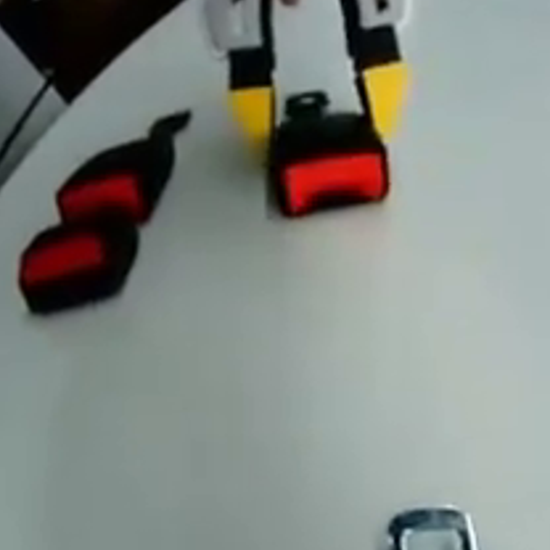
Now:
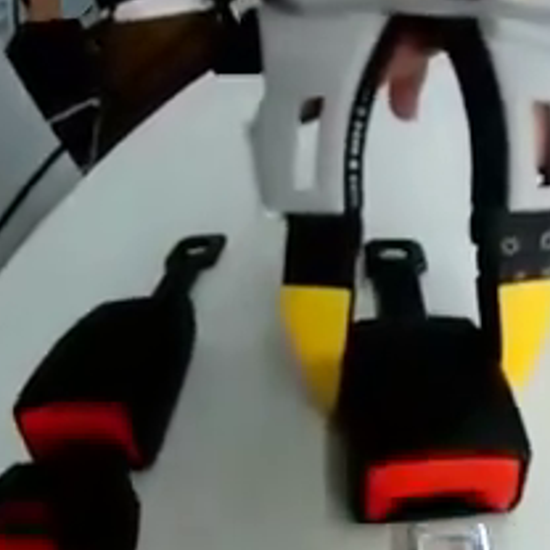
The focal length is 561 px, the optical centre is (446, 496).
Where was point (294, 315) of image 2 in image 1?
[239, 106]
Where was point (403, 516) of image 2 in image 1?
[311, 212]
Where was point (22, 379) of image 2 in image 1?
[49, 212]
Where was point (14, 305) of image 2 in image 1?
[34, 182]
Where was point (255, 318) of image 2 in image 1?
[217, 148]
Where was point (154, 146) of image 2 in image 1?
[127, 75]
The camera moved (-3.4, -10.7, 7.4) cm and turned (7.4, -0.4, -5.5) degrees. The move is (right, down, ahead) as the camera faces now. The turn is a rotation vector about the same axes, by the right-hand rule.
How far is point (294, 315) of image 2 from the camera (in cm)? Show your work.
In image 1: (239, 106)
Lens distortion: too large to triangulate
Depth by eye ≈ 15.9 cm
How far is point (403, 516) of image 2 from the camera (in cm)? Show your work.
In image 1: (311, 212)
Lens distortion: too large to triangulate
Depth by eye ≈ 16.2 cm
